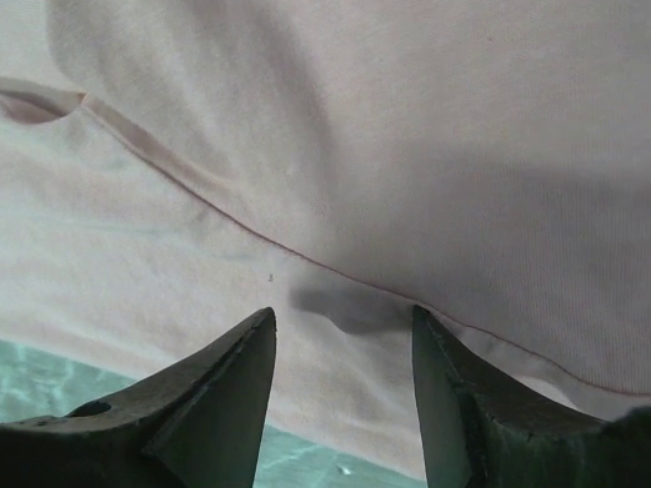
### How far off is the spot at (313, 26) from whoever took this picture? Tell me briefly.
The distance from the camera to the spot at (313, 26) is 0.111 m.

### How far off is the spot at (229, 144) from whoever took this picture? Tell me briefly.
The distance from the camera to the spot at (229, 144) is 0.137 m.

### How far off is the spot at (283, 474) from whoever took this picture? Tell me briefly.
The distance from the camera to the spot at (283, 474) is 0.228 m.

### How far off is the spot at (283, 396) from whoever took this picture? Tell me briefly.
The distance from the camera to the spot at (283, 396) is 0.192 m.

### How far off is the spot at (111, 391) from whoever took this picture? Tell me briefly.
The distance from the camera to the spot at (111, 391) is 0.242 m.

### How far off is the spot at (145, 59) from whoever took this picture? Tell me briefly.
The distance from the camera to the spot at (145, 59) is 0.131 m.

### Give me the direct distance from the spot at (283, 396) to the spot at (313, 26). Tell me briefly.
As the crow flies, the spot at (283, 396) to the spot at (313, 26) is 0.136 m.

